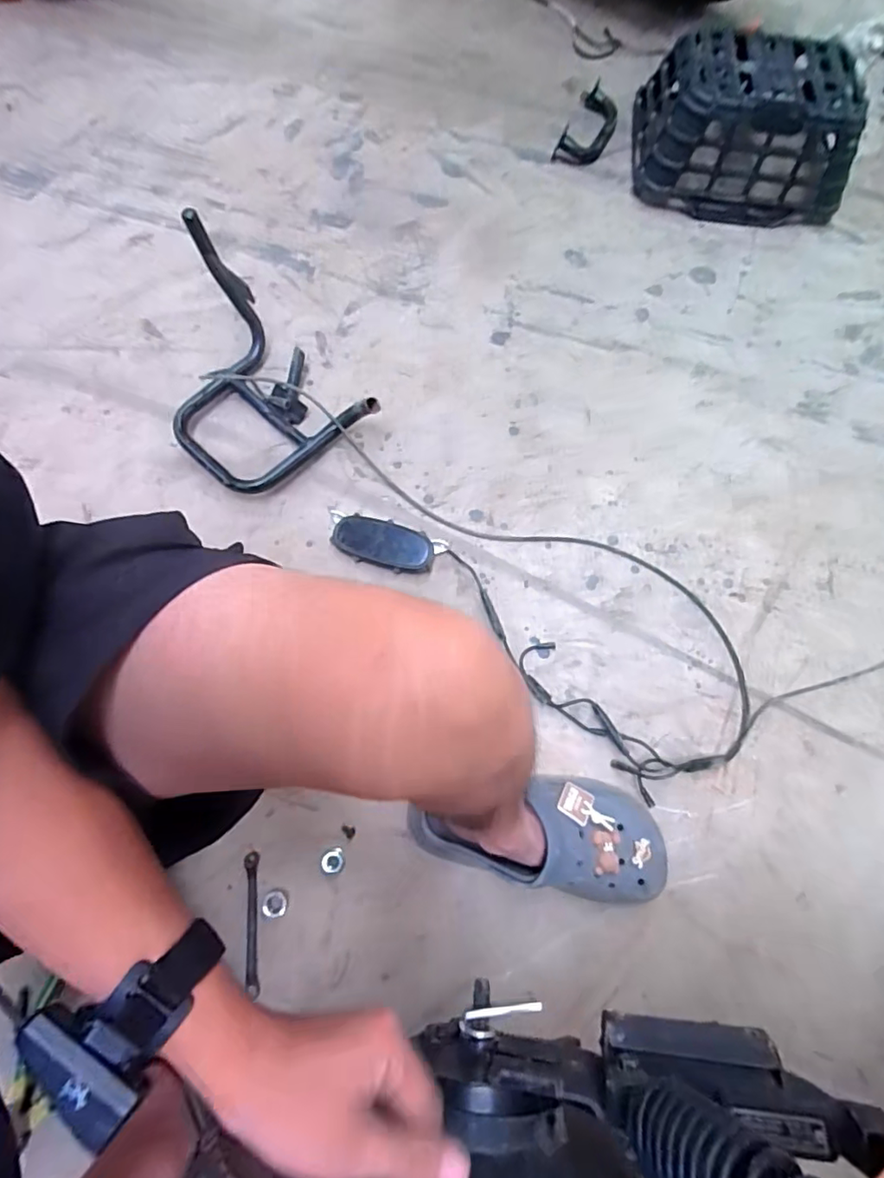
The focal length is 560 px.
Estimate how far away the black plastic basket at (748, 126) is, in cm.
83.6
